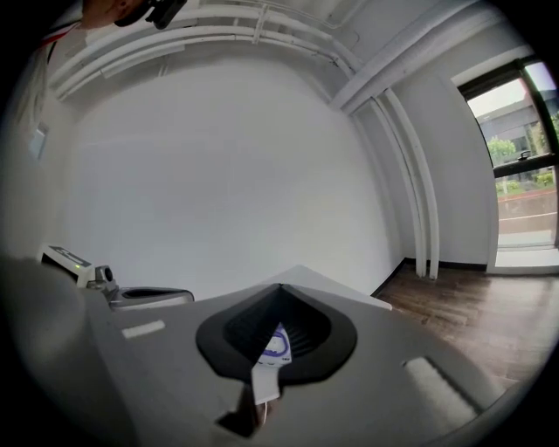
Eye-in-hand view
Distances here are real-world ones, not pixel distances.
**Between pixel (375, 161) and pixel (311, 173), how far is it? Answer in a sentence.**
The distance of pixel (311, 173) from pixel (375, 161) is about 95 centimeters.

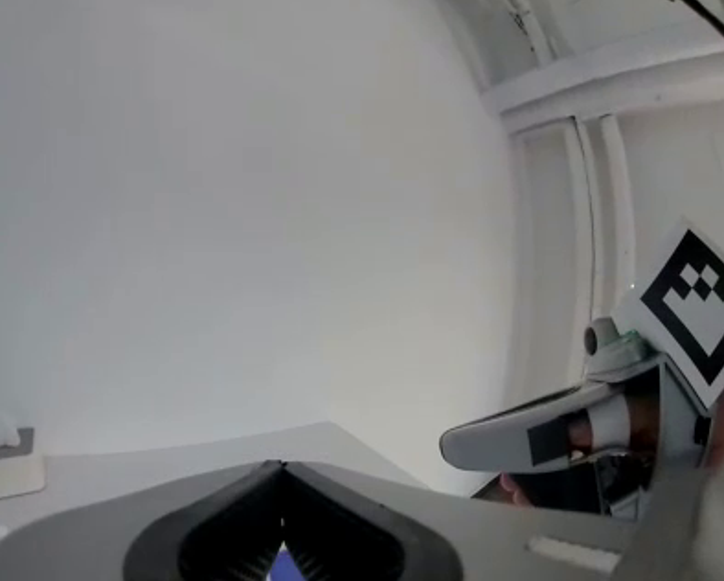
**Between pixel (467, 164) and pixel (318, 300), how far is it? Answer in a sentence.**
The distance of pixel (318, 300) from pixel (467, 164) is about 85 centimeters.

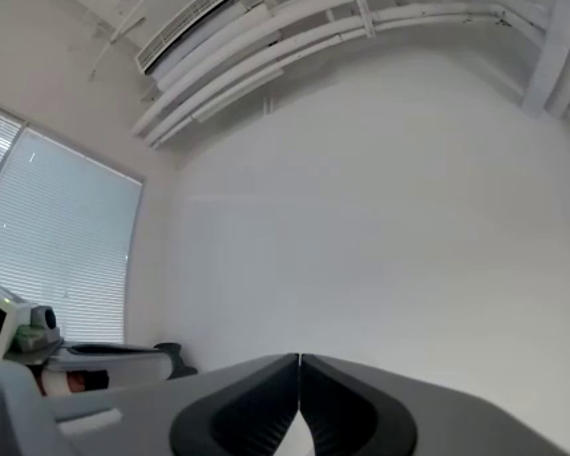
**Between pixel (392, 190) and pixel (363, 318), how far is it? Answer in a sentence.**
The distance of pixel (363, 318) from pixel (392, 190) is about 57 centimeters.

